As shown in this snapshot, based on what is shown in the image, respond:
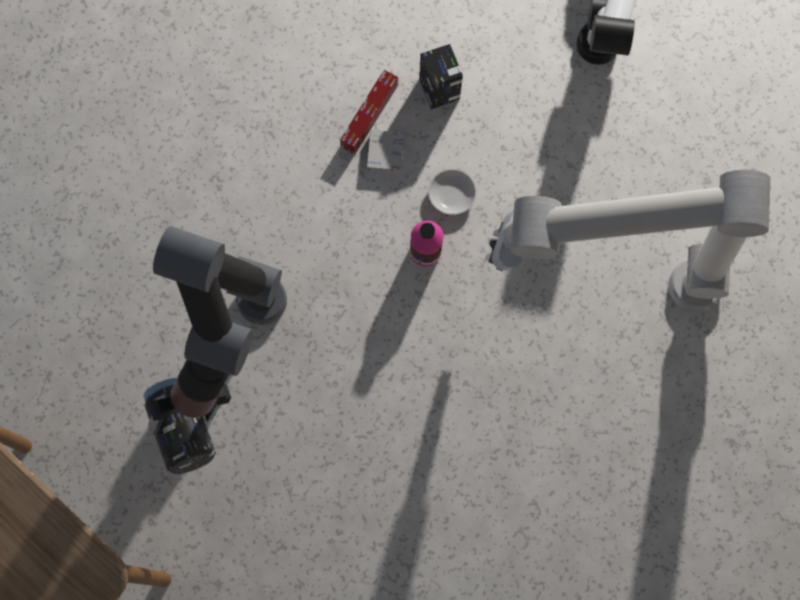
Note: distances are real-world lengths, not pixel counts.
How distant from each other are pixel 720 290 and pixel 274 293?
0.846 metres

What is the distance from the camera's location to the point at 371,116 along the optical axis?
263.7 cm

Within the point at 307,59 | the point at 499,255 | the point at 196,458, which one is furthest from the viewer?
the point at 307,59

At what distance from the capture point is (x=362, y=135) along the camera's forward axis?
263.1cm

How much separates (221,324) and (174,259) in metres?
0.133

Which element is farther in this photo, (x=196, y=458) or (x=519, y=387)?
(x=519, y=387)

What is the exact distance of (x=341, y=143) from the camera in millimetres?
2642

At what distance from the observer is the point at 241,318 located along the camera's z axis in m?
2.582

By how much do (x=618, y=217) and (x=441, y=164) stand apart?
609mm

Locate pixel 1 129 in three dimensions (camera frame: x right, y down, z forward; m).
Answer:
(-0.825, -0.353, 2.674)

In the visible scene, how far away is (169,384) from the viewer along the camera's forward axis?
2207 mm

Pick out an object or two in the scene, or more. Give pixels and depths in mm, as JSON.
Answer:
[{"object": "bowl", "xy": [452, 191], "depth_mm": 2644}, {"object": "jar", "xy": [180, 434], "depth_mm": 2168}]

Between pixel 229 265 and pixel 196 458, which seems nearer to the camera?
pixel 229 265

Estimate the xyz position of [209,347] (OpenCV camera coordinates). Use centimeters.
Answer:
(-28.5, 7.1, 193.7)

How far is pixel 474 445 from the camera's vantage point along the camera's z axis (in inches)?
99.41

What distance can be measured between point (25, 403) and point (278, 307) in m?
0.531

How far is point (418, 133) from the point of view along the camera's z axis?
2677mm

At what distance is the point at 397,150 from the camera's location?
2640mm
